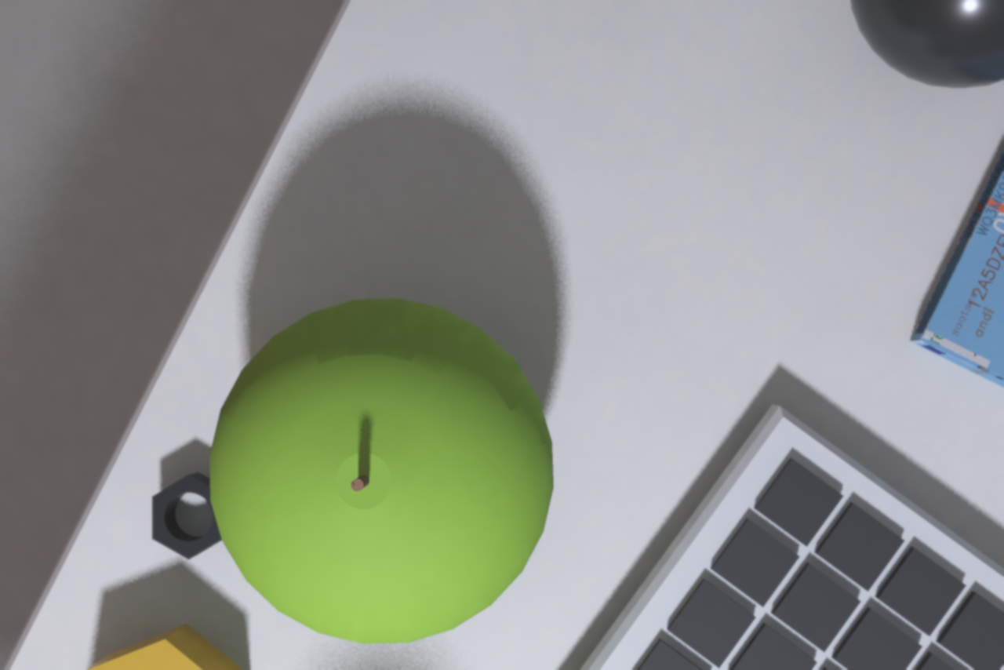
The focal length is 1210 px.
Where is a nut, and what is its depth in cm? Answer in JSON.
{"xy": [168, 521], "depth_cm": 32.0}
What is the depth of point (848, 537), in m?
0.307
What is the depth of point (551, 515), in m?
0.326
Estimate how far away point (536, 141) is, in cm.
33.0
